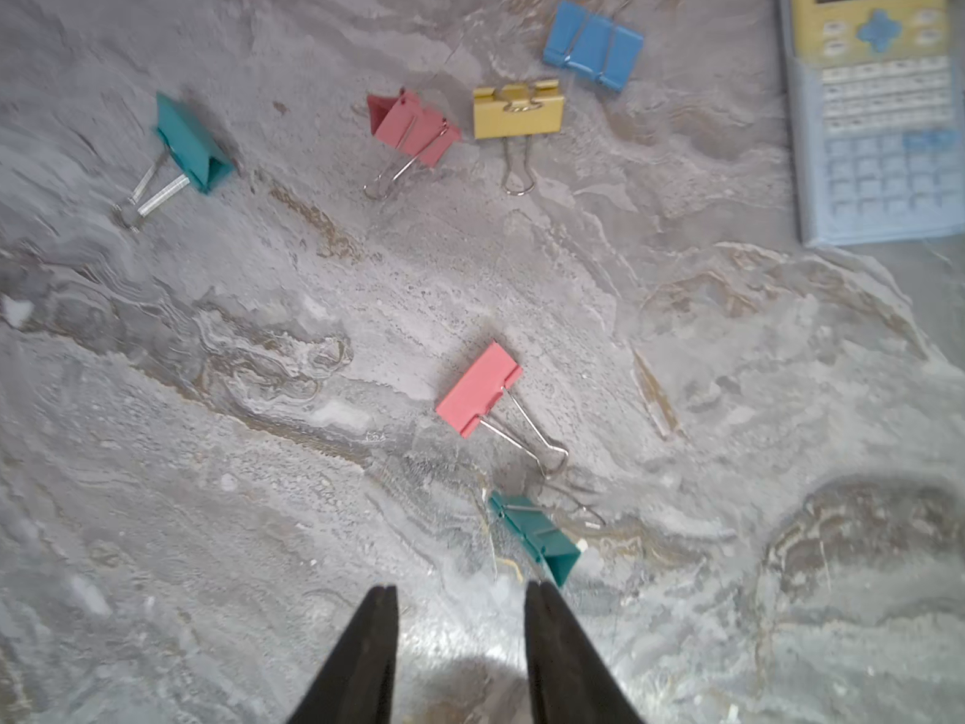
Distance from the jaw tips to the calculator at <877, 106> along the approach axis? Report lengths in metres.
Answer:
Estimated 0.19 metres.
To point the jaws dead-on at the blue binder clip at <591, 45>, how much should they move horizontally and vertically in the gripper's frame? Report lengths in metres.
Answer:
To center the blue binder clip at <591, 45> on the tool axis, the gripper moves 0.08 metres right and 0.13 metres up.
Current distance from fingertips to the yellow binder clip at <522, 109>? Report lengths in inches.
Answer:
It's 9 inches.
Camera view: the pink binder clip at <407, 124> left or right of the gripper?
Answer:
left
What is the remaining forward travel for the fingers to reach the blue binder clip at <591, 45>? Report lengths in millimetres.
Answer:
The blue binder clip at <591, 45> is 227 millimetres ahead.
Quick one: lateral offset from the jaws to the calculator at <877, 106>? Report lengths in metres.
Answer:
0.22 metres right, more or less.
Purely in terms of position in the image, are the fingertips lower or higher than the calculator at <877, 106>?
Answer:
In the image, the fingertips appear lower than the calculator at <877, 106>.
